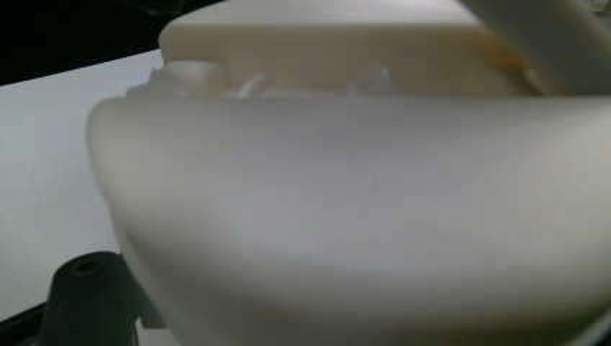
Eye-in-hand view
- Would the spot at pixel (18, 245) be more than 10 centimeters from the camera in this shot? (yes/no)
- yes
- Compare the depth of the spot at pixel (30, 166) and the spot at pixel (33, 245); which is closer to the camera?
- the spot at pixel (33, 245)
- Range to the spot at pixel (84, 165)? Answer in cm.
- 21.4 centimeters
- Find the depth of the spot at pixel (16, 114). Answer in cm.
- 26.8 centimeters
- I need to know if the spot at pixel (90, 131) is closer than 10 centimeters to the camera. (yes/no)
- no
